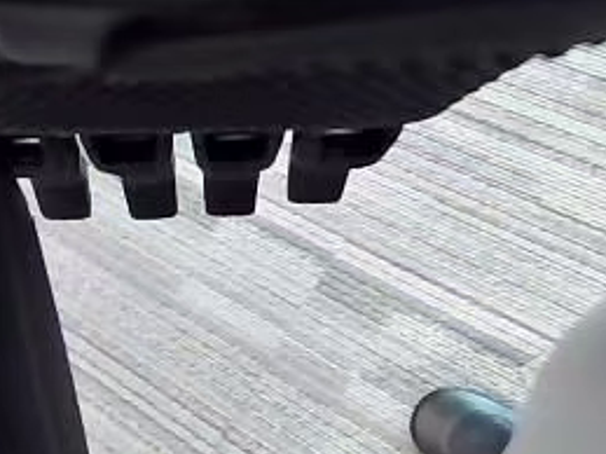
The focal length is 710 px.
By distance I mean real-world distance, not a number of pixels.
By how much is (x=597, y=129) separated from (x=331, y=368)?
0.272 m

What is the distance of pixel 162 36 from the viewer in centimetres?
5.2

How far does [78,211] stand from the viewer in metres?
0.122

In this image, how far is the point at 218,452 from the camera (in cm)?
59.1

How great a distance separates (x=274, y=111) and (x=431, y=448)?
20.54 inches

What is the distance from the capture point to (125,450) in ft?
1.991

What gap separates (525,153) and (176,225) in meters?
0.296

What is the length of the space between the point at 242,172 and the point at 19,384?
69 mm

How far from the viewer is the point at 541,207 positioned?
599mm

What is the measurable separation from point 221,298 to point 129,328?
9.3 cm

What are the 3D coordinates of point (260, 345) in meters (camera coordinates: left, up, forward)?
(0.037, -0.102, 0.611)

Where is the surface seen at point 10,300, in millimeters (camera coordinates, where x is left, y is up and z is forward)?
(26, -6, 60)

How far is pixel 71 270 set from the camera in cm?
66.9

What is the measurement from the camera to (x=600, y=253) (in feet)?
1.905

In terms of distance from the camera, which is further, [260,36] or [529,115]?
[529,115]

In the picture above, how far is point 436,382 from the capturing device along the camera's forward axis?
0.574 metres

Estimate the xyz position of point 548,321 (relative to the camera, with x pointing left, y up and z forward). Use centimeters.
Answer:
(-17.8, -7.3, 57.3)

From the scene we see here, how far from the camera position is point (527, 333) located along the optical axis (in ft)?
1.878

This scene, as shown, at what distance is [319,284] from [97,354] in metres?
0.219

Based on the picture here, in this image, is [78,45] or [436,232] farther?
[436,232]

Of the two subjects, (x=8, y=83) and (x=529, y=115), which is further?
(x=529, y=115)
